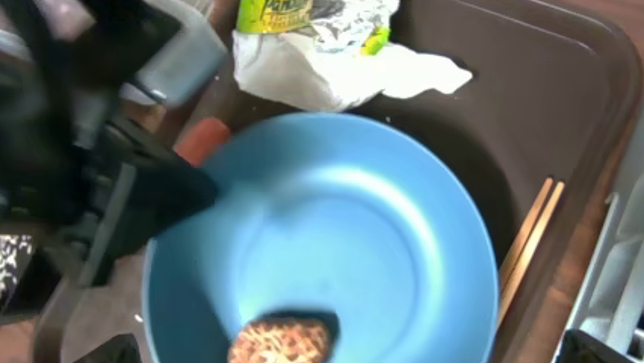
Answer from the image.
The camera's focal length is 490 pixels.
Can you tell how far the spot at (106, 135) is from the camera? (in centimetres) Roughly is fine. 22 cm
Distance of the spot at (381, 298) from the lens? (in centimetres) Roughly is fine. 31 cm
Give me the range from the camera to the spot at (602, 315). (in centimetres) Roughly is fine. 22 cm
The spot at (236, 2) — depth? (in centimetres) Roughly is fine. 42 cm
Which is at a greater distance from the camera, the spot at (430, 34) or the spot at (70, 164)? The spot at (430, 34)
What is the distance between the camera and the spot at (245, 353)? (in centimetres) Roughly is fine. 29 cm
Length of the straight line joining the spot at (70, 164) and the spot at (106, 135)? (in centimetres) Roughly is fine. 2 cm
